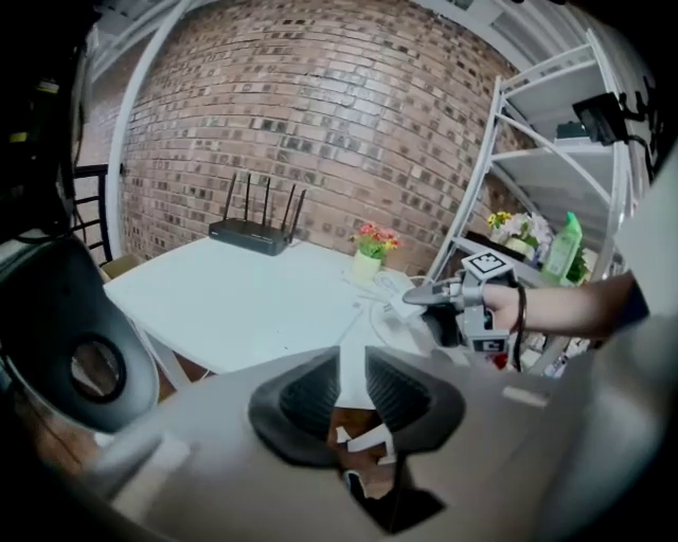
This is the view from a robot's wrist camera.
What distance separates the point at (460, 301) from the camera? Somewhere near 8.3 in.
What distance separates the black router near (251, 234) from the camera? Somewhere near 17.9 in.
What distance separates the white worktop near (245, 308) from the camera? Somewhere near 10.0 in.
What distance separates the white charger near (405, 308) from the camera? Somewhere near 10.9 in.
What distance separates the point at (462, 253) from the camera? Somewhere near 26.9 in.
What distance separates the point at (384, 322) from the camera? Somewhere near 14.1 in.
